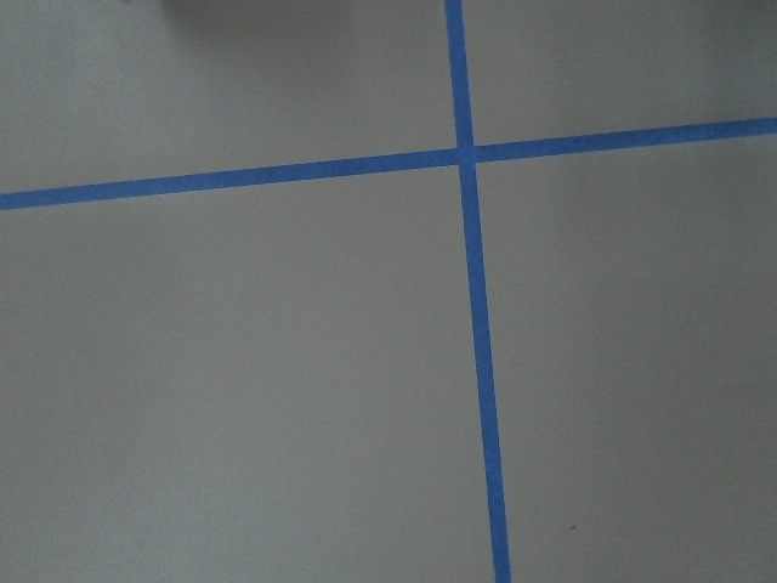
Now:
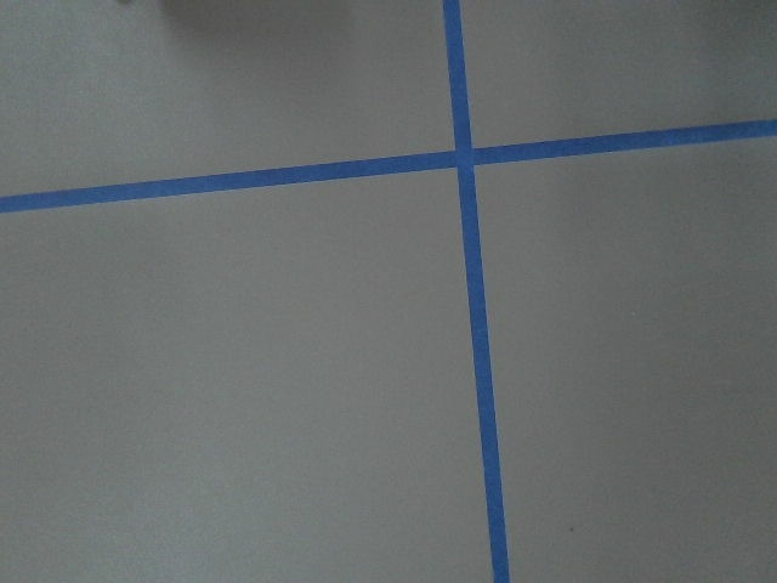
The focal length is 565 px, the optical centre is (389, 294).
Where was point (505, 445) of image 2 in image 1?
[506, 443]
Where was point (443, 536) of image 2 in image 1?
[444, 534]
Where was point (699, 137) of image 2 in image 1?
[701, 135]
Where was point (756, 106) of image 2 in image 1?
[758, 104]
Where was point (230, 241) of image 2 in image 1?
[230, 238]
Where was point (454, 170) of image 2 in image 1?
[456, 168]
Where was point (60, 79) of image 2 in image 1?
[60, 76]
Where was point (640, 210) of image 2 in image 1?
[642, 208]
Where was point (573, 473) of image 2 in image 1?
[574, 471]
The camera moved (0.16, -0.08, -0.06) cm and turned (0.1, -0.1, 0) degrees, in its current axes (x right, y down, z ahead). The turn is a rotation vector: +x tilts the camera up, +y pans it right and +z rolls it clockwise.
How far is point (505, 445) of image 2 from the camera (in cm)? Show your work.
In image 1: (506, 443)
Lens distortion: small
With the camera's turn undone = (506, 443) rotated by (-0.1, 0.1, 0) degrees = (507, 444)
Disparity in x = 507 - 505 = 2 px, too small to triangulate
Depth by eye ≈ 34.1 cm
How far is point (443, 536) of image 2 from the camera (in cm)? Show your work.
In image 1: (444, 534)
Lens distortion: small
With the camera's turn undone = (444, 534) rotated by (-0.1, 0.1, 0) degrees = (445, 535)
Disparity in x = 445 - 443 = 2 px, too small to triangulate
Depth by eye ≈ 34.5 cm
